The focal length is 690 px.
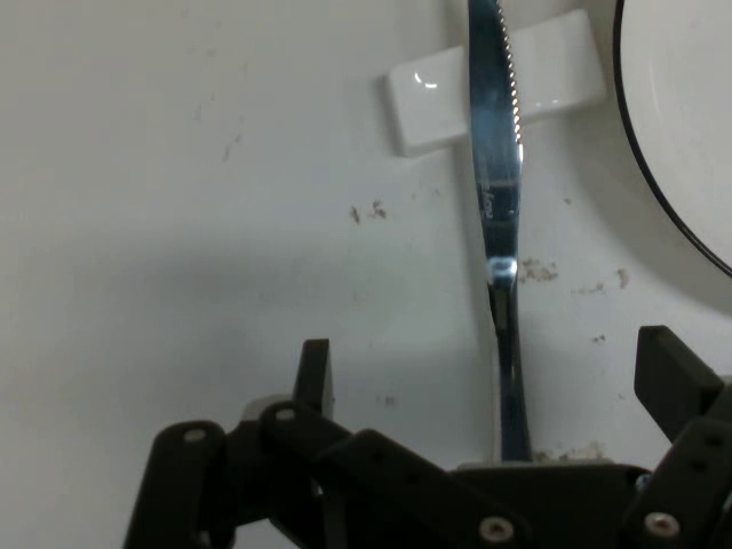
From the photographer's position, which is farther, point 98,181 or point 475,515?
point 98,181

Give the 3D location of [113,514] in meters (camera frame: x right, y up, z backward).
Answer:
(-0.102, -0.097, -0.282)

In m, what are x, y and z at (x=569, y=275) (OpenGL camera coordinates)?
(0.075, -0.001, -0.258)

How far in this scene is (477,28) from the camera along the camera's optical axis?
0.799 ft

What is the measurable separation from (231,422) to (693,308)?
0.180 meters

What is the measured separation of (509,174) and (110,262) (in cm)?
16.0

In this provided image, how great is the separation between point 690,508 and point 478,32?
0.619 ft

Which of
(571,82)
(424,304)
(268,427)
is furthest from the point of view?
(424,304)

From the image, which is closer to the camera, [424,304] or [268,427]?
[268,427]

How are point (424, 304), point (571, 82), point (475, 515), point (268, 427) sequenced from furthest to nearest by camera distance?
point (424, 304)
point (571, 82)
point (268, 427)
point (475, 515)

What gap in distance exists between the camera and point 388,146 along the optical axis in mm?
266

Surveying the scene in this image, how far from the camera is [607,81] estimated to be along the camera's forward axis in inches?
9.96

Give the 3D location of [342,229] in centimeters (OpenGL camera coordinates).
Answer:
(-0.9, 1.7, -26.8)

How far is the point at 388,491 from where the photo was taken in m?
0.103

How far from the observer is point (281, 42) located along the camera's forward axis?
27.0 centimetres

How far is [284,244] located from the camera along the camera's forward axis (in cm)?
27.1

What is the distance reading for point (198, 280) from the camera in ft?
0.904

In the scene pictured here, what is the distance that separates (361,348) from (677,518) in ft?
0.593

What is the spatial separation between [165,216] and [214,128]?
0.040 meters

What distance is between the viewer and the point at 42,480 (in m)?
0.285

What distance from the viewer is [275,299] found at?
0.272 m

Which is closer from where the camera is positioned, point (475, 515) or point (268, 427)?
point (475, 515)

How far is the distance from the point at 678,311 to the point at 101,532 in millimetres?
241
